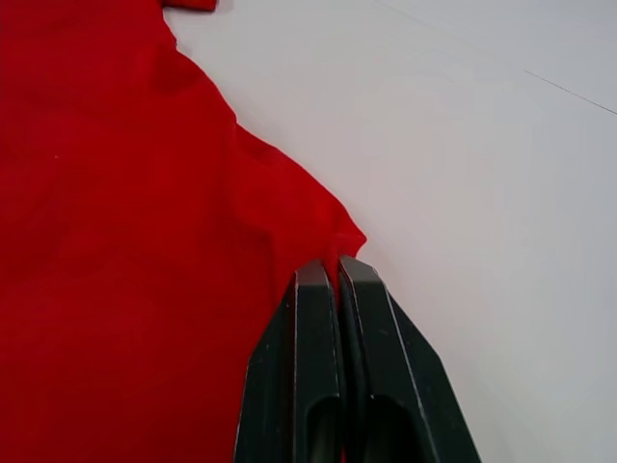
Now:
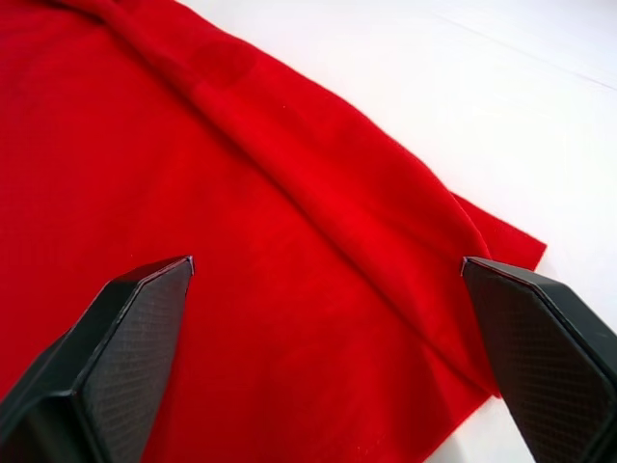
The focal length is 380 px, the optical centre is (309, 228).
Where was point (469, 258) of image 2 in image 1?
on the gripper
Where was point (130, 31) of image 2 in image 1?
out of view
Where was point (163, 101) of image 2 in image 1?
out of view
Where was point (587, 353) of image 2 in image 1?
on the gripper
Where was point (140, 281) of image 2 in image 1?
on the gripper
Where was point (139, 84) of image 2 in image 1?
out of view
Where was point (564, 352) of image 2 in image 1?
on the gripper
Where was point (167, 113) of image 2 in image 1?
out of view
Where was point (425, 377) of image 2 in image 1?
out of view
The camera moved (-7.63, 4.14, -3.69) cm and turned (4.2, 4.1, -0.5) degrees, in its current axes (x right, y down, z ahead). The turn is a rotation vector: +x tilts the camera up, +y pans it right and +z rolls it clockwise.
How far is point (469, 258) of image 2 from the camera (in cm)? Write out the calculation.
In image 1: it moves with the camera, so can't triangulate
Depth by eye ≈ 9.5 cm
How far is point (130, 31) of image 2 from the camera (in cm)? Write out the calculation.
In image 1: out of view, so can't triangulate
Depth by eye ≈ 21.4 cm
